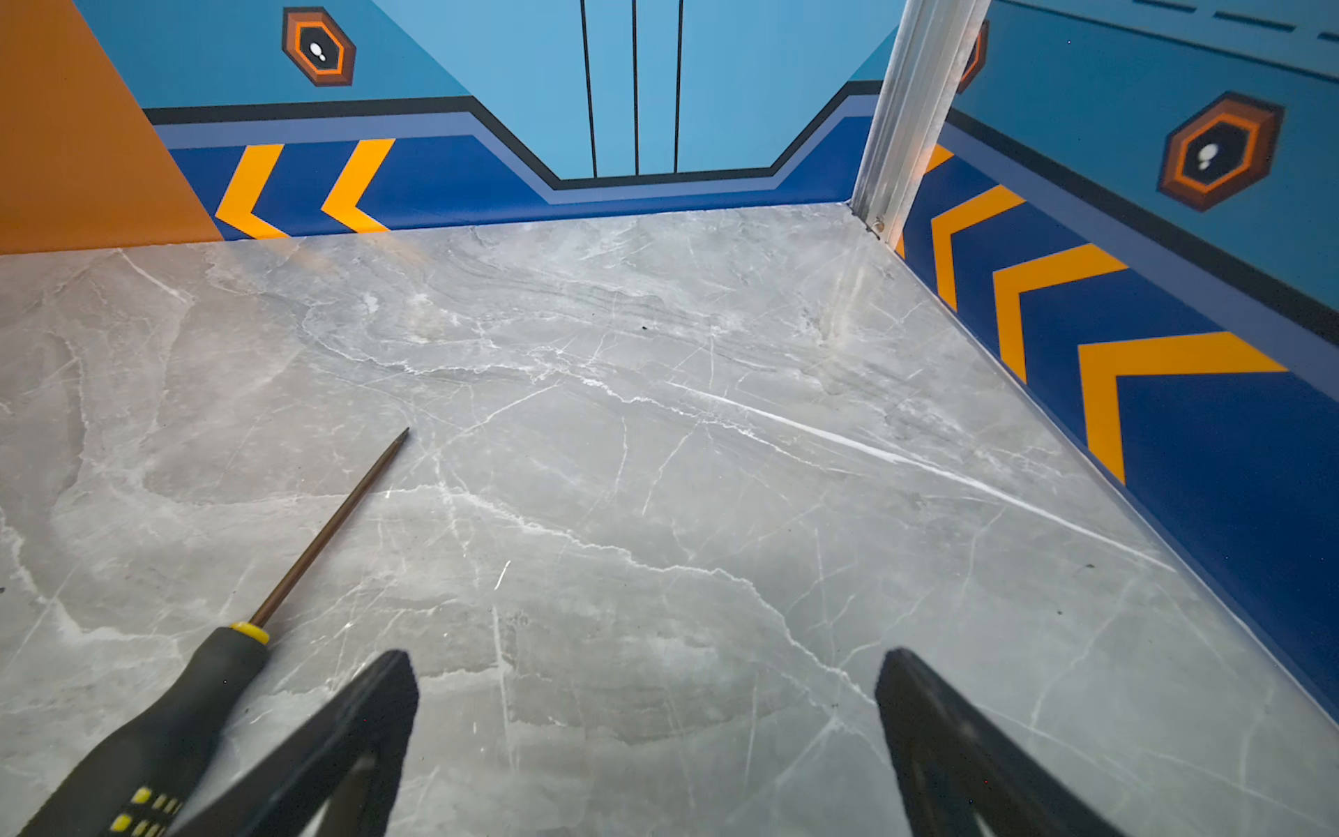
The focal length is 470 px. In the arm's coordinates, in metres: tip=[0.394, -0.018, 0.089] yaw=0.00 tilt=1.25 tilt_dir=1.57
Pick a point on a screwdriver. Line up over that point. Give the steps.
Screwdriver: at (127, 789)
Going straight down, the gripper lands at: (651, 762)
Gap right in the picture ~ -0.144 m
Gap up in the picture ~ -0.008 m
Picture right, in the arm's axes = (cos(yaw), sin(yaw)) = (cos(0.00), sin(0.00)) = (1.000, 0.000)
Picture up, in the arm's axes = (-sin(yaw), cos(yaw)) = (0.000, 1.000)
Move = gap right * picture right + gap up * picture up = -0.144 * (1.000, 0.000) + (-0.008) * (0.000, 1.000) = (-0.144, -0.008) m
Target = tip + move = (0.394, -0.018) + (-0.144, -0.008) = (0.250, -0.026) m
Length of the move = sqrt((-0.144)**2 + (-0.008)**2) = 0.144 m
Lined up before the move (within 0.02 m)? 0.144 >= 0.02, so no
